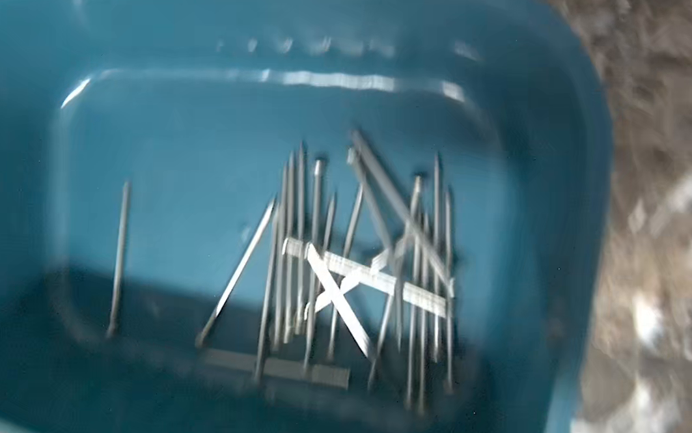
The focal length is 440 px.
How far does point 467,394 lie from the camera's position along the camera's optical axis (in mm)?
182

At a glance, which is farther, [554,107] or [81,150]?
[81,150]

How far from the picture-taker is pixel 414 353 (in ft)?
0.614

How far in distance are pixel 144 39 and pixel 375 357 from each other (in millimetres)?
164

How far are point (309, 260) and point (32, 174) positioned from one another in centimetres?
14.8

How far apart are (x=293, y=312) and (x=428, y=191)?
7.6 cm

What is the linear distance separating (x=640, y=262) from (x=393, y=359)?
0.320ft

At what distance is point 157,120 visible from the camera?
0.204 meters

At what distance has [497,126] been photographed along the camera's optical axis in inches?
6.93

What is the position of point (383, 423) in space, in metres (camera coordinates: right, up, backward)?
(0.015, -0.081, -0.188)

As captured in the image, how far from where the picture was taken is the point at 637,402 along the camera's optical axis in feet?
0.585

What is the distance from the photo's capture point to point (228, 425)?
7.07 inches

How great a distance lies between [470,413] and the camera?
179mm

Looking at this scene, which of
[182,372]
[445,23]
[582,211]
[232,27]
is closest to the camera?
[582,211]

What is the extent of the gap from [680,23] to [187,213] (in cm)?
20.5

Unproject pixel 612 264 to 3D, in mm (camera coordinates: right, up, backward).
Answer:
(97, -17, -176)

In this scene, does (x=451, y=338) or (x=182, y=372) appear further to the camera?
(x=182, y=372)

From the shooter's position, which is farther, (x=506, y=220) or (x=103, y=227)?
(x=103, y=227)

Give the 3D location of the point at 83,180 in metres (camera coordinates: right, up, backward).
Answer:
(-0.138, 0.018, -0.214)

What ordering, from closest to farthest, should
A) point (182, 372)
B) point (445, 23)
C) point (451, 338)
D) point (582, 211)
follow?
point (582, 211) < point (445, 23) < point (451, 338) < point (182, 372)

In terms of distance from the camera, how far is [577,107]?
0.379 feet

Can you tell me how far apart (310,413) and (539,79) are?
14.9 centimetres

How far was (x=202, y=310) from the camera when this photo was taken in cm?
20.7
